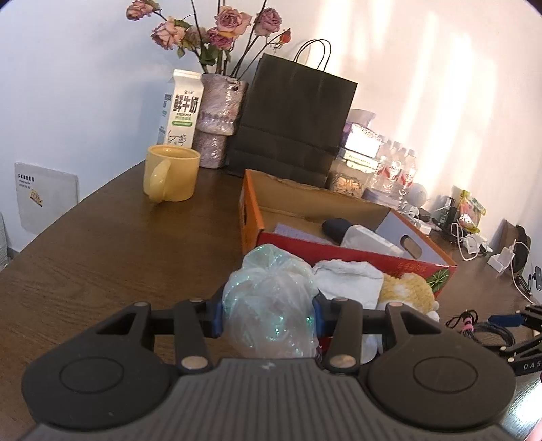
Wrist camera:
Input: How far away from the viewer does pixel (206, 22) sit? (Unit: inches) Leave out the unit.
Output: 21.0
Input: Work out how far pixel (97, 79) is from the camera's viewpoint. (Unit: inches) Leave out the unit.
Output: 22.7
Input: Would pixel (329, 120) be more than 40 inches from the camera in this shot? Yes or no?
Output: No
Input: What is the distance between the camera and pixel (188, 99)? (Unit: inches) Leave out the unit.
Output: 19.9
